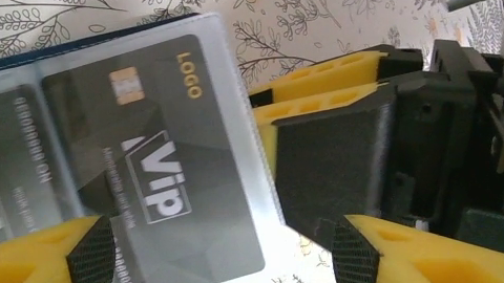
to reach the black card near (x=139, y=121) the gripper should move how much each direction in its frame
=> 2.5cm left, 0.7cm up and 3.8cm forward
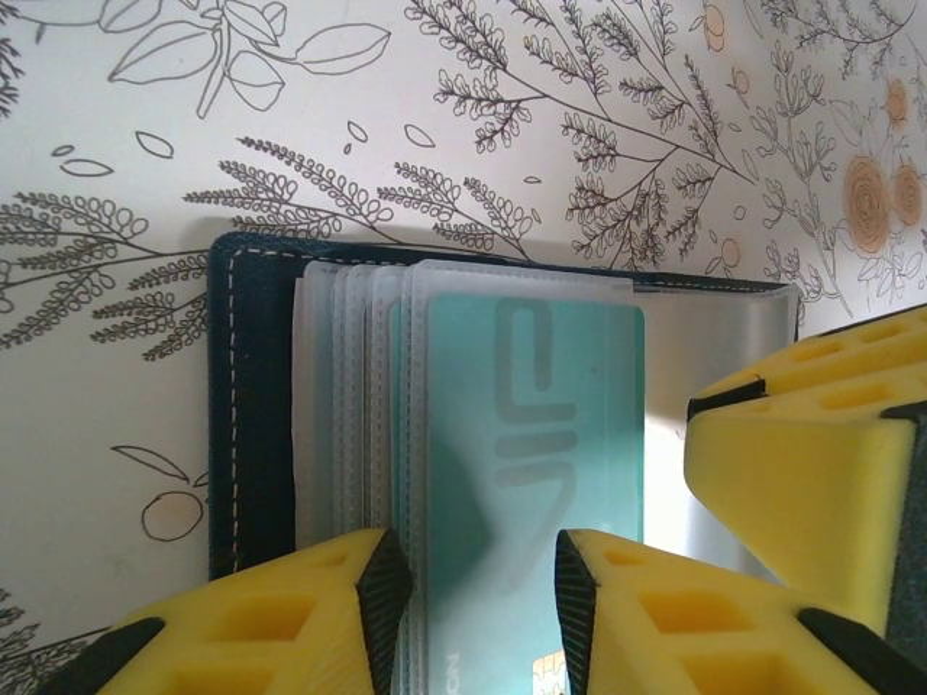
to reach the card holder near (x=255, y=268) the gripper should move how much each direction in its frame
=> 3.7cm left, 4.3cm up and 2.0cm forward
